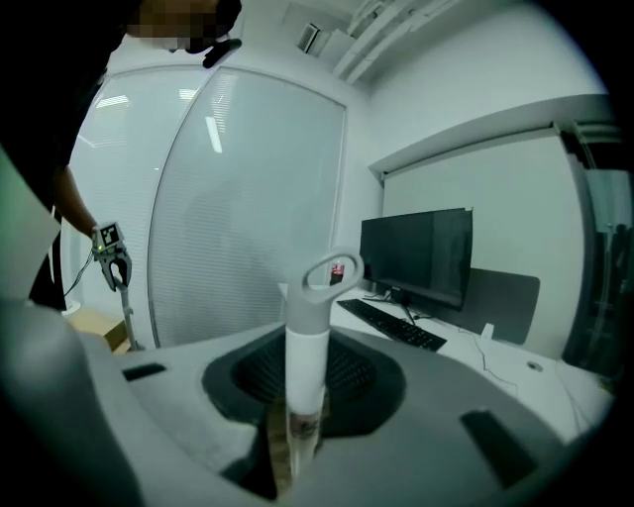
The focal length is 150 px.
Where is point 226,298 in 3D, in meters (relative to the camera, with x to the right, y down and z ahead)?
(-0.519, 0.273, 0.809)

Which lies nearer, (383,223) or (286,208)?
(383,223)

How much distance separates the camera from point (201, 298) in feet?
2.449

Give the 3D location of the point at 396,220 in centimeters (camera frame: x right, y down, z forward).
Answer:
(41.2, -16.2, 67.2)

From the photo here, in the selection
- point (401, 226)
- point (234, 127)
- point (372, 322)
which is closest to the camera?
point (372, 322)

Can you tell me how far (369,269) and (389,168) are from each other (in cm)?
88.1

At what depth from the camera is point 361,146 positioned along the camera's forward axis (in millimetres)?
1093

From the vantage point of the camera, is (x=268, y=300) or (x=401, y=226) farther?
(x=268, y=300)

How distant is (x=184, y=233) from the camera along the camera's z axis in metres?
0.686

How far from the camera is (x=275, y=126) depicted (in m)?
0.831

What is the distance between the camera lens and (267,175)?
0.852 meters

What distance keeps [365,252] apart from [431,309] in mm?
476

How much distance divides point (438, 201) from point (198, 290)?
1.518 metres

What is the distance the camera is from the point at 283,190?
2.960 ft

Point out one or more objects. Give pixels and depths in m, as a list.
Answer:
- white broom handle (305, 367): 0.077 m

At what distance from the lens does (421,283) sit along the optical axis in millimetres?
542

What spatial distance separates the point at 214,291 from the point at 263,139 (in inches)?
39.49

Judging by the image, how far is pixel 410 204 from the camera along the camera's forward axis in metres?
0.907
